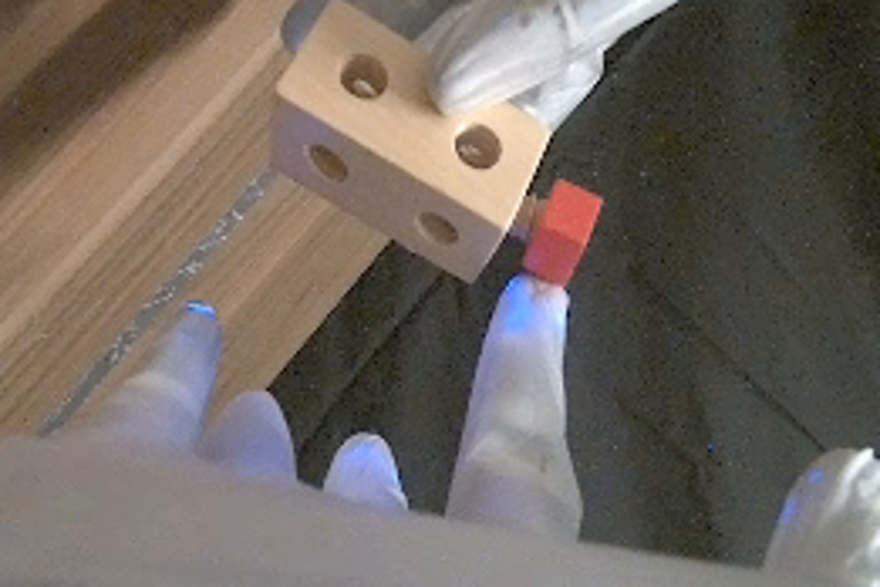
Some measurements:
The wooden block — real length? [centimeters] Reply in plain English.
Taking its longest dimension, the wooden block measures about 6.2 cm.
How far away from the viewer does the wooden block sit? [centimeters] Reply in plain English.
The z-distance from the camera to the wooden block is 17.3 cm.
